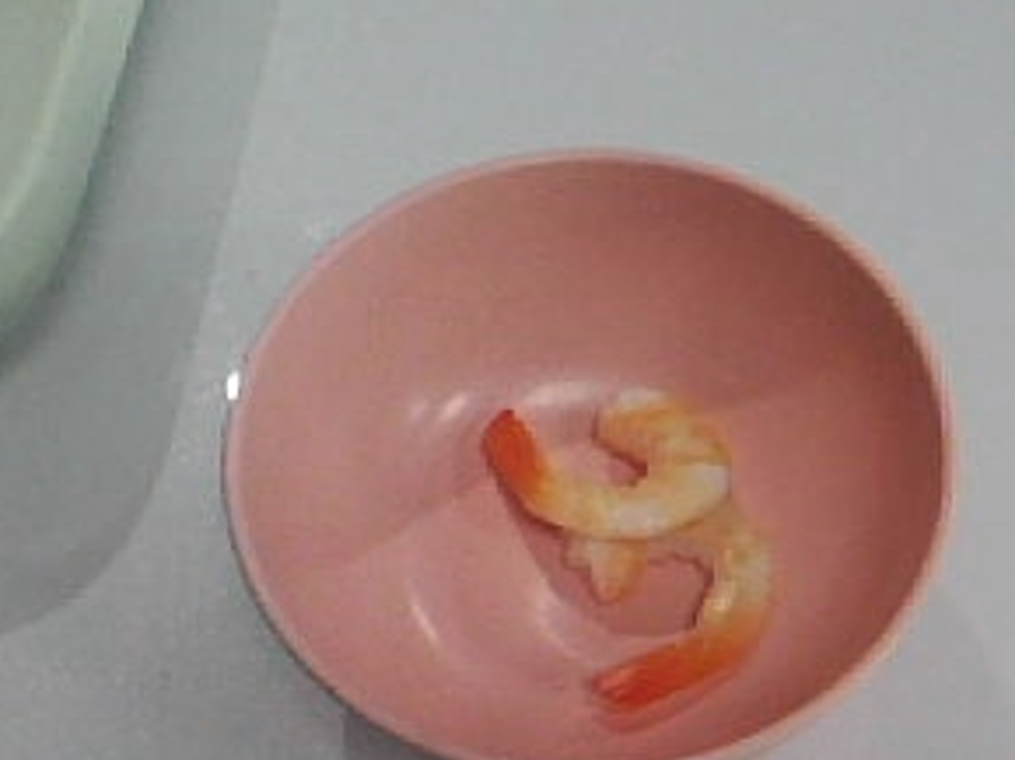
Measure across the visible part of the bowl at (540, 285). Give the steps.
Physical size ≈ 13.2 cm
Edge pixels: (225, 471), (950, 471)
Size in pixels = 950 - 225 = 725 px
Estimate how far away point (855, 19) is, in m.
0.44
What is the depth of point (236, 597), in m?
0.37
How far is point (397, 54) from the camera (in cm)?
43.7
